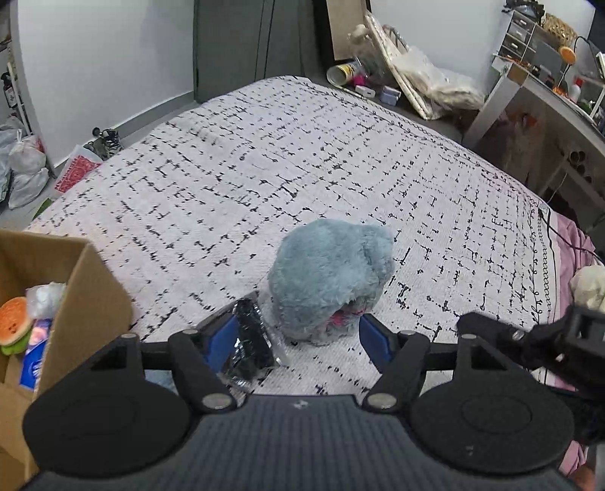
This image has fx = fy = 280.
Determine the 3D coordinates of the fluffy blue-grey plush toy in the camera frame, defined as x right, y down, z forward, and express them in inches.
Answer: (0.7, 0.7, 6.9)
